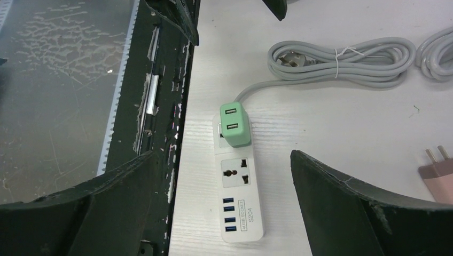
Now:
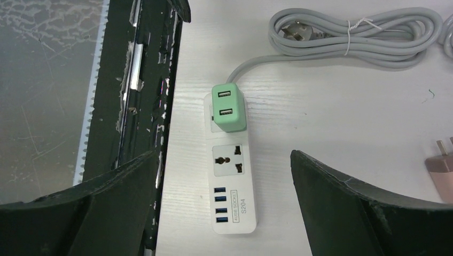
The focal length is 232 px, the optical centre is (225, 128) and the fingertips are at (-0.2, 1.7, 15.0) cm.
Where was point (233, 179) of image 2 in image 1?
[240, 190]
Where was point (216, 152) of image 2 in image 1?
[224, 166]
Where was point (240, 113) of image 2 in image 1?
[244, 128]
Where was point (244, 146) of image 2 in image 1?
[249, 160]
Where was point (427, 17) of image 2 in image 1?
[401, 44]
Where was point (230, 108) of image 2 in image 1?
[236, 123]
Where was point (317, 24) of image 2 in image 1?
[309, 53]
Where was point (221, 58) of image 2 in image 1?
[227, 85]
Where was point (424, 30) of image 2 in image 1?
[402, 55]
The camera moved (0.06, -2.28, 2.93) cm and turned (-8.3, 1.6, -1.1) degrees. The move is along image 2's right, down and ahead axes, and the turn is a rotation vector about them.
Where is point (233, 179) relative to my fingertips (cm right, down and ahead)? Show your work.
Match in image 1: (240, 190)
Lens distortion: small
With the camera's turn undone = (240, 190) rotated by (8.3, -1.6, 1.1) degrees = (232, 155)
Disparity in y = 155 - 179 = -24 px
Pixels from centre = 155 - 128 = 27 px
Depth = (focal length * move down - pixels from centre * move ahead) / disparity = (232 * (-2.28) - 27 * 2.93) / (-24) = (-528.96 - 79.11) / (-24) = -608.07 / (-24) = 25.3 cm
Right of the camera = (x - centre x) * depth / focal length = (233 - 225) * 25.3 / 232 = 0.9 cm
Down from the camera = (y - centre y) * depth / focal length = (179 - 128) * 25.3 / 232 = 5.6 cm
Offset = (right, down, depth) - fingertips = (0.9, 5.6, 25.3) - (-0.2, 1.7, 15.0) = (1.1, 3.9, 10.3) cm
Between the fingers? no
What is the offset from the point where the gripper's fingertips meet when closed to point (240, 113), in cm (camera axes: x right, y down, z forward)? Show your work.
Match in image 1: (244, 128)
Lens distortion: small
With the camera's turn undone = (244, 128) rotated by (8.3, -1.6, 1.1) degrees = (238, 94)
Disparity in y = 94 - 113 = -19 px
Pixels from centre = 94 - 128 = -34 px
Depth = (focal length * move down - pixels from centre * move ahead) / disparity = (232 * (-2.28) - (-34) * 2.93) / (-19) = (-528.96 - (-99.62)) / (-19) = -429.34 / (-19) = 22.6 cm
Right of the camera = (x - centre x) * depth / focal length = (240 - 225) * 22.6 / 232 = 1.5 cm
Down from the camera = (y - centre y) * depth / focal length = (113 - 128) * 22.6 / 232 = -1.5 cm
Offset = (right, down, depth) - fingertips = (1.5, -1.5, 22.6) - (-0.2, 1.7, 15.0) = (1.7, -3.2, 7.6) cm
Between the fingers? no
